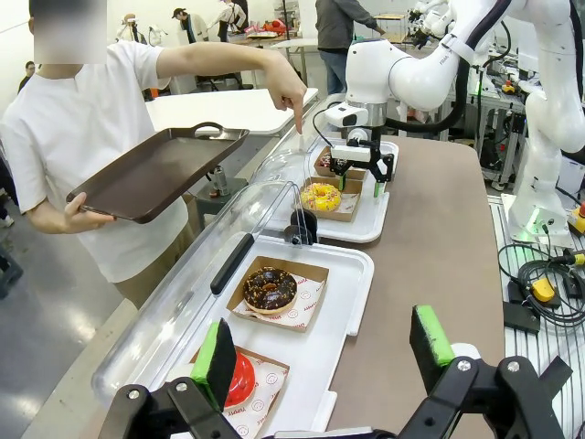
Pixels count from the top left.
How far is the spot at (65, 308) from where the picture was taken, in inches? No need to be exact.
67 inches

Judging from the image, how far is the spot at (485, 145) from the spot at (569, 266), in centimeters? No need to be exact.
192 centimeters

